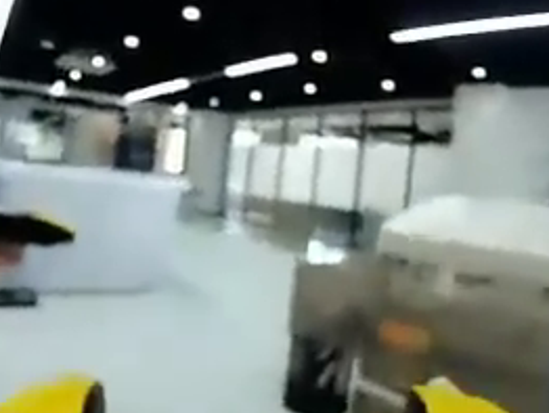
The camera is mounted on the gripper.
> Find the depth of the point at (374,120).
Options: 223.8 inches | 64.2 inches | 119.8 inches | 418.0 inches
223.8 inches
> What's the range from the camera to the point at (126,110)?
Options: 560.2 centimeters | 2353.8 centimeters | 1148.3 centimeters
560.2 centimeters
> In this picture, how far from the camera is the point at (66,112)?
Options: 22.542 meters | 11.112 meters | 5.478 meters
5.478 meters
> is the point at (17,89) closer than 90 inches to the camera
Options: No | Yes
No
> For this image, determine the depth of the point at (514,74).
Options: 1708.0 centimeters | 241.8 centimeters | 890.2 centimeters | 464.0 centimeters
464.0 centimeters
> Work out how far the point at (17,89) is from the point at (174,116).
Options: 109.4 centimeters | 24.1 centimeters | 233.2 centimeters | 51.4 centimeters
233.2 centimeters
